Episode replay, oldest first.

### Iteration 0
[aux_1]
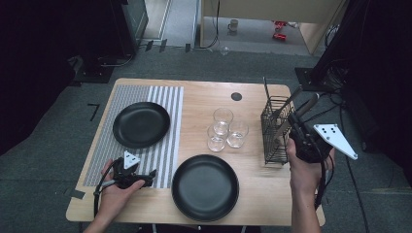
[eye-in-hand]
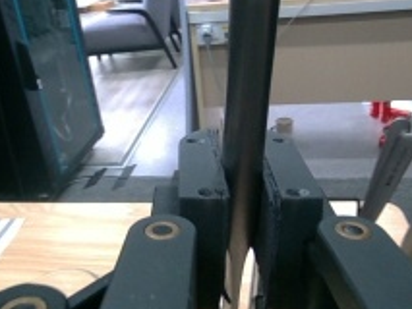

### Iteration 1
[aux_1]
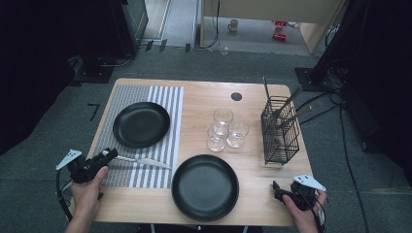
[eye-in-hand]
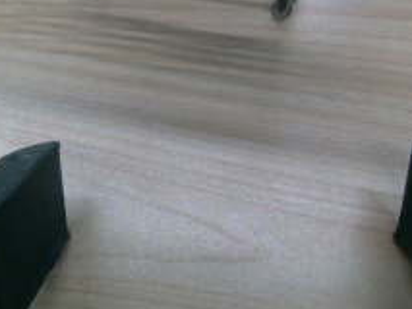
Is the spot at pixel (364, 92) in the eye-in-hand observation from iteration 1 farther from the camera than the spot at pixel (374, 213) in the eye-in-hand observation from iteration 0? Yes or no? no
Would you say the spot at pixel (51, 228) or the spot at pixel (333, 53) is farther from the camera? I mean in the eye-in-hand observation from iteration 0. the spot at pixel (333, 53)
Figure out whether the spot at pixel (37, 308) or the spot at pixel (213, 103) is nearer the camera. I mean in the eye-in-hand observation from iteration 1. the spot at pixel (37, 308)
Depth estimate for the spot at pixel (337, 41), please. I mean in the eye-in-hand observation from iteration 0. 1.5 m
